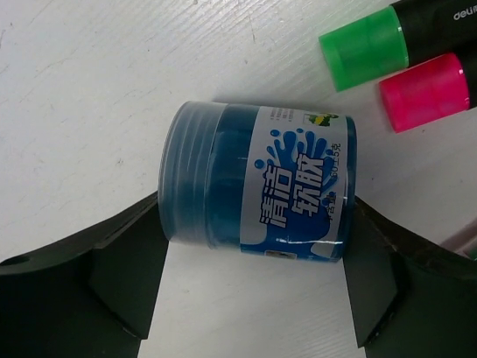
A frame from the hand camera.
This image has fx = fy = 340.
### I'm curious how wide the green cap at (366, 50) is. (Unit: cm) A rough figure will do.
Around 3 centimetres

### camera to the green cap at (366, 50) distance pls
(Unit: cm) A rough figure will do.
Around 14 centimetres

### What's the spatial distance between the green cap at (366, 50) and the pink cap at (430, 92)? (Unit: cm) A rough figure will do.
Around 3 centimetres

